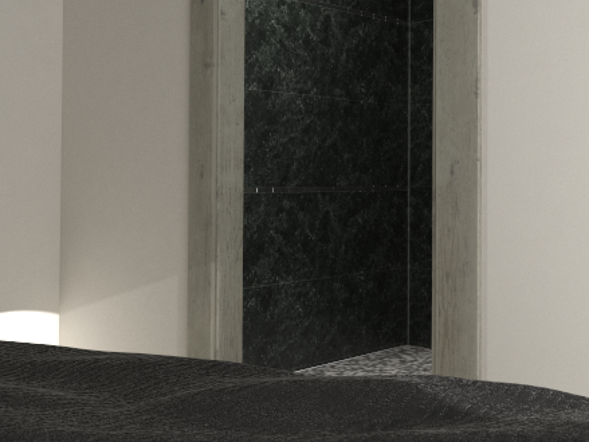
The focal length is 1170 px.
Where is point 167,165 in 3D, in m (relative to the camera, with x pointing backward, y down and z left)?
(-5.03, -0.23, 0.52)

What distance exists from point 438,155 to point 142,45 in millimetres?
1713

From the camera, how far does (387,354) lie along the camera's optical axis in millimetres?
7648

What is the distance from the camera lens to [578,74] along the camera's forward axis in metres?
3.60

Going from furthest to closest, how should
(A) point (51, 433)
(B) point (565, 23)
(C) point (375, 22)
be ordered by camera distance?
(C) point (375, 22)
(B) point (565, 23)
(A) point (51, 433)

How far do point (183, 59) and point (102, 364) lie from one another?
2.79m

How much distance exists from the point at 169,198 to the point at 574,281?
1977 millimetres

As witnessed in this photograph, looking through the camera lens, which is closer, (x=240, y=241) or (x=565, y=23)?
(x=565, y=23)

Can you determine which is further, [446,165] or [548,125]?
[446,165]

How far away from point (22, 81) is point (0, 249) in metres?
0.73

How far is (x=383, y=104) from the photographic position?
7721 mm

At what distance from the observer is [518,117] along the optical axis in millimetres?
3735

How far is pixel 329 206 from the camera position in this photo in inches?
286

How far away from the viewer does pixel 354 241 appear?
750 centimetres

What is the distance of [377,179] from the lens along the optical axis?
7.69 metres

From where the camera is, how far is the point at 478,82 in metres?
3.81

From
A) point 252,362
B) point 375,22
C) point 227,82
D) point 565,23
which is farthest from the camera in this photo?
point 375,22

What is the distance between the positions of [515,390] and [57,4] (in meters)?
4.08

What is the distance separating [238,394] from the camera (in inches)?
74.5

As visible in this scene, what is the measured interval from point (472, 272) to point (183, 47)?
1743 mm

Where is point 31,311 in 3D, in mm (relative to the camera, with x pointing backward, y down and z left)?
(-5476, 386, 1131)

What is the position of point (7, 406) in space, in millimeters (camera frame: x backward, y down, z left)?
(-1889, 275, 422)

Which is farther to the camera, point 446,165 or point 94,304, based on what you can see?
point 94,304
